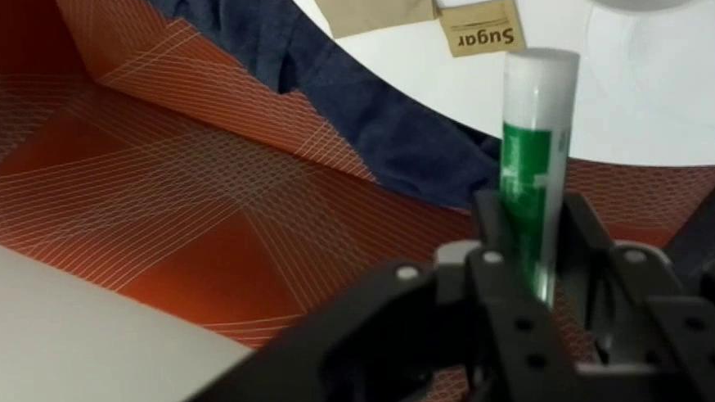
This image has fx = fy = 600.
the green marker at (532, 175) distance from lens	146mm
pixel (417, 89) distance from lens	537mm
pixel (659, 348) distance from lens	91mm
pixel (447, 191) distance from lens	1019mm
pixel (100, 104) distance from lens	1252mm
